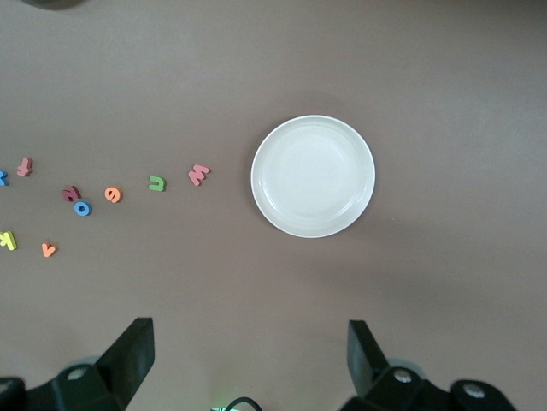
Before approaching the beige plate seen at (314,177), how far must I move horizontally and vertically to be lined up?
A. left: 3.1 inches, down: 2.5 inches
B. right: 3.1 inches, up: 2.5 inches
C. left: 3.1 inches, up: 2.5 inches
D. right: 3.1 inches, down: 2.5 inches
B. right: 3.1 inches, up: 2.5 inches
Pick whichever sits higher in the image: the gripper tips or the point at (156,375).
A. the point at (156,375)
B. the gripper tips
B. the gripper tips
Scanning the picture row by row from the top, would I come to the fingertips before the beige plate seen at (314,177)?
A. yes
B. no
B. no
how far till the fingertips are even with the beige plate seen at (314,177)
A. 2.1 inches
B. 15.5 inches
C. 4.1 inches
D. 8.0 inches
B. 15.5 inches
